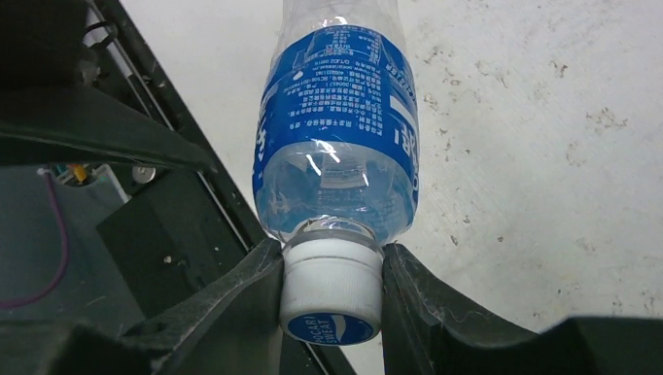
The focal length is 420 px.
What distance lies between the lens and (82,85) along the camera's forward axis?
0.19m

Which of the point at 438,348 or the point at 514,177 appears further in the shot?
the point at 514,177

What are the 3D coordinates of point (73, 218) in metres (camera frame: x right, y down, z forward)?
(-0.307, 0.036, 0.505)

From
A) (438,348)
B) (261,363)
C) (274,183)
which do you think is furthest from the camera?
(274,183)

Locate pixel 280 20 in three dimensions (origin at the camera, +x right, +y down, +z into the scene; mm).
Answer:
(-60, -196, 500)

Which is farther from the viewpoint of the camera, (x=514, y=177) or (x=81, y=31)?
(x=514, y=177)

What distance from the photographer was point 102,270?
0.48 meters

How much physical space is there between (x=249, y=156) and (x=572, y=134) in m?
0.34

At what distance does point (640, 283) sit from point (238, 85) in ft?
1.51

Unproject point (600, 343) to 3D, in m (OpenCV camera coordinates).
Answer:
(0.021, 0.012, 0.032)

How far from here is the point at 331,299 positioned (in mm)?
109

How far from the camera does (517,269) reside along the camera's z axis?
40.3 cm

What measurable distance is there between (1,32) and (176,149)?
0.07m

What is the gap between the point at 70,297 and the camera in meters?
0.49

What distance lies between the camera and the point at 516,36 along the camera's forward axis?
1.455ft

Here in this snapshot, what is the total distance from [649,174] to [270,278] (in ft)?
1.42

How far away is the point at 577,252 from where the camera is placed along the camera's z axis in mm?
396

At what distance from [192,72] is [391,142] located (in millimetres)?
439

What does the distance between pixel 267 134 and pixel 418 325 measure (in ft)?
0.28

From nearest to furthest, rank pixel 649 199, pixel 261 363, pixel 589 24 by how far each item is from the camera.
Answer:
pixel 261 363
pixel 649 199
pixel 589 24

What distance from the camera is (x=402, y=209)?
13.7 cm

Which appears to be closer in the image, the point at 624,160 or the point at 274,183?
the point at 274,183

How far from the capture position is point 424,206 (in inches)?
16.96
